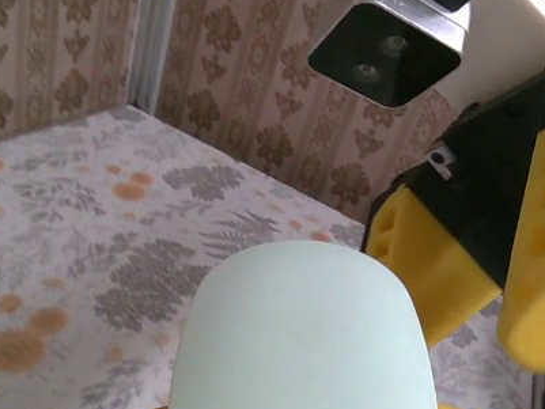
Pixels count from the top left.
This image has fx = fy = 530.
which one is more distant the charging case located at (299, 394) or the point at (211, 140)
point at (211, 140)
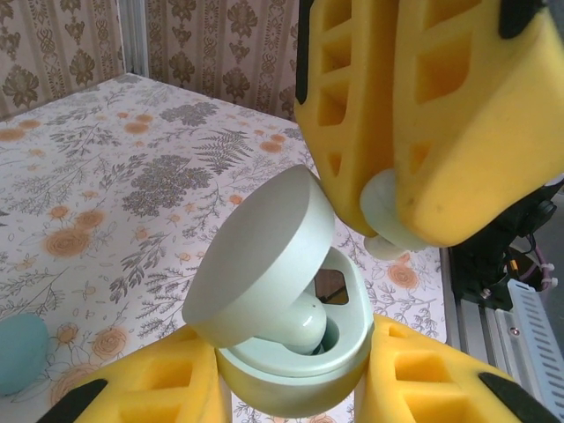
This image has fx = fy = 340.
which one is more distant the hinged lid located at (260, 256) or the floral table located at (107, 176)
floral table
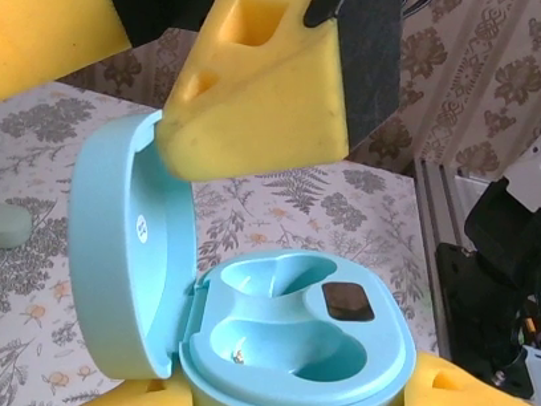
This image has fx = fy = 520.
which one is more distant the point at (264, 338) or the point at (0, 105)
point at (0, 105)
